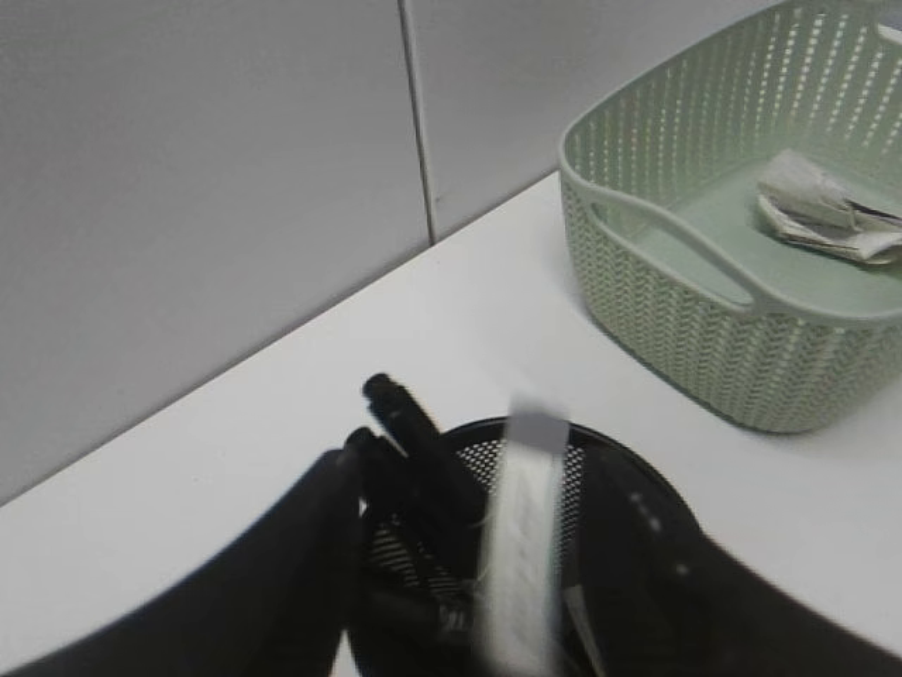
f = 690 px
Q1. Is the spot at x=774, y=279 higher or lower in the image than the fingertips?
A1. The spot at x=774, y=279 is higher in the image.

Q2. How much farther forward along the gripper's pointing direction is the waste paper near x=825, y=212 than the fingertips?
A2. Approximately 0.232 m.

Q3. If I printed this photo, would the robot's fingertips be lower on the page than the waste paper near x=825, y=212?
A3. Yes.

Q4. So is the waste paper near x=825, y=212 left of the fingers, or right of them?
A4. From what I can see, right.

